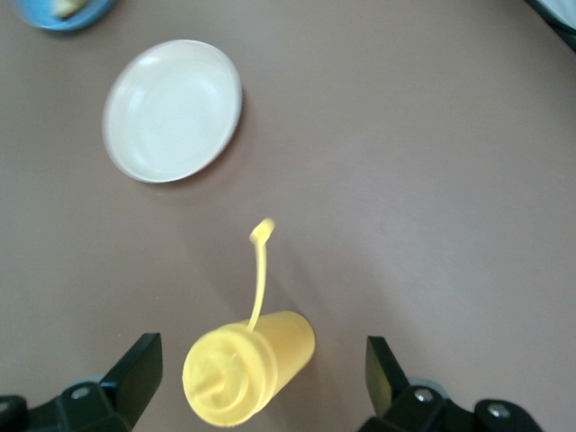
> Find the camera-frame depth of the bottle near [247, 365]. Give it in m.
0.223
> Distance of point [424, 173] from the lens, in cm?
37.9
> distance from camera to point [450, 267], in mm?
354
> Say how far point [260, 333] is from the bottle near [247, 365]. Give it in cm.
3.1
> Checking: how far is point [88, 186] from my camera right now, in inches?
19.6
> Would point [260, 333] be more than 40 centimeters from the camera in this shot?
no
